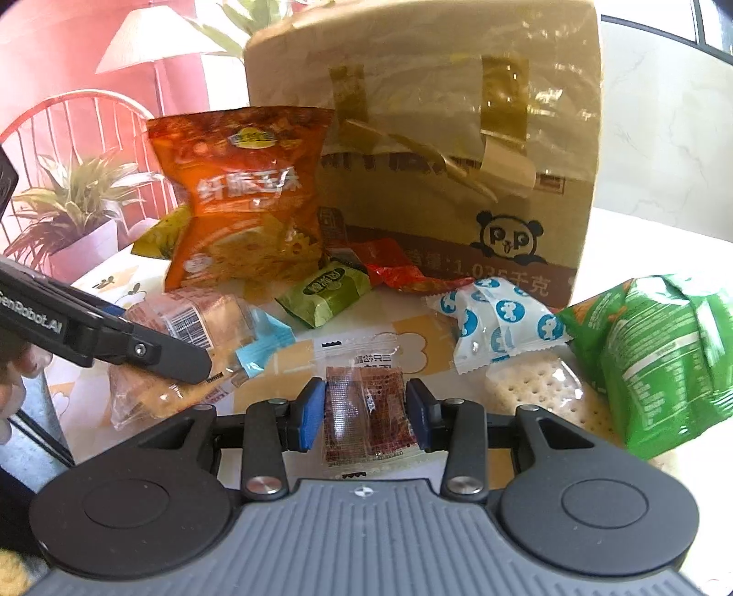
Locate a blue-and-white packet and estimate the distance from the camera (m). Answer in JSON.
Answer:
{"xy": [500, 321], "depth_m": 0.173}

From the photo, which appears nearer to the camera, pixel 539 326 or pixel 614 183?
pixel 539 326

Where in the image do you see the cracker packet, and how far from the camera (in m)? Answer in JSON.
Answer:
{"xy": [193, 321], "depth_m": 0.150}

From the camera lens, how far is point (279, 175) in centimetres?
22.3

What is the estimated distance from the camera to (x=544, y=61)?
5.28 inches

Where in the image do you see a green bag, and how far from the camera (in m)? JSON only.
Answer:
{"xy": [655, 349], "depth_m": 0.098}

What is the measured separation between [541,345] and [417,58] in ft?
0.61

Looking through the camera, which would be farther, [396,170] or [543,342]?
[396,170]

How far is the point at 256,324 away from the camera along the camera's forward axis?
0.17 m

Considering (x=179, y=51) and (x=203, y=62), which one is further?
(x=203, y=62)

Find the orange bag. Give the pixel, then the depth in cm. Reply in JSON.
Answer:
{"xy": [243, 197], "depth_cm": 21.2}

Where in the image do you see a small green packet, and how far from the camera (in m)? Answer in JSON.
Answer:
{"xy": [325, 293], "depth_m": 0.246}

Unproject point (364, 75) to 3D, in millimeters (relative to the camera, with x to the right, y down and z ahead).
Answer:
(1, -157, 196)

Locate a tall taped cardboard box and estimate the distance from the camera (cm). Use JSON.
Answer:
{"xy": [426, 137], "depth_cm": 20.1}

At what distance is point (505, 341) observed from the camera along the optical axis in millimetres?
168

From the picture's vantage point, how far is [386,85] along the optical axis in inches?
7.60

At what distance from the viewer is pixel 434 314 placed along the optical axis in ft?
0.77

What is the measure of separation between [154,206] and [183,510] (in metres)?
0.63

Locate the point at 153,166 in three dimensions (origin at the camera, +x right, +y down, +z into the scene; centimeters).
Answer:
(-37.9, -25.0, 49.4)

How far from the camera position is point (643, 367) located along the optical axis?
98 mm

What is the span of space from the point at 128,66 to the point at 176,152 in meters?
0.45

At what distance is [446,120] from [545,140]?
0.206ft

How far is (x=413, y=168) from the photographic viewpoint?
0.727 feet
